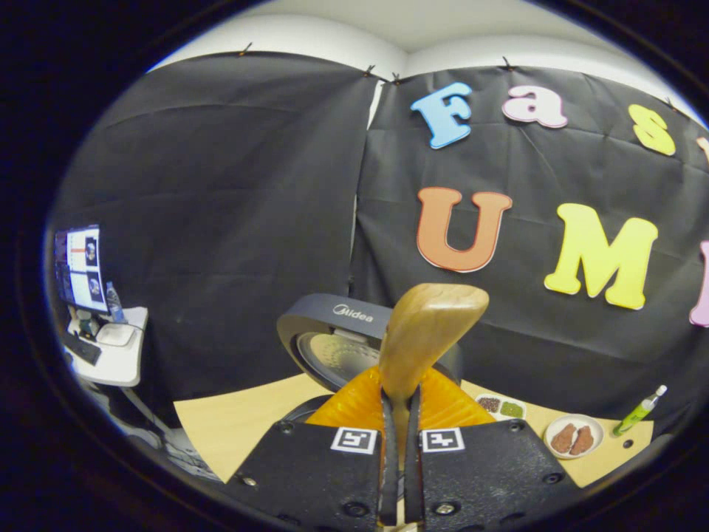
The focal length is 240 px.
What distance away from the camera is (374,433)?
6.2cm

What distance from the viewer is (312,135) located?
2.727 feet

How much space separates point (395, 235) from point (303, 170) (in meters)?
0.478

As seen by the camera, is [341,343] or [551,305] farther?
[551,305]

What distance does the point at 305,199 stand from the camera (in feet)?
2.904

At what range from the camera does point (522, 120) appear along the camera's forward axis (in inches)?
19.32

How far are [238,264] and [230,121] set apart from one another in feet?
2.580

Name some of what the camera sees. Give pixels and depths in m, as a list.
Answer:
- light-brown wooden spoon (427, 336): 0.081 m

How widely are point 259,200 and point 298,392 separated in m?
0.862

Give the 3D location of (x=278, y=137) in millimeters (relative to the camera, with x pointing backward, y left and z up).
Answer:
(-875, 366, 648)

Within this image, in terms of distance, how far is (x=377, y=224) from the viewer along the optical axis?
82.4 cm

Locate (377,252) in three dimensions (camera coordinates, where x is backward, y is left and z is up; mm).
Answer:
(-822, -78, 54)

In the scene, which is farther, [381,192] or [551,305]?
[381,192]

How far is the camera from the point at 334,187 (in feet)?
2.724

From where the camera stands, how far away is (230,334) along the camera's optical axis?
102.1 centimetres

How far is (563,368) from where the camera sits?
426 millimetres

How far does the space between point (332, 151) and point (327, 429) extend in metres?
0.932

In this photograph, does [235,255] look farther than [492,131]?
Yes
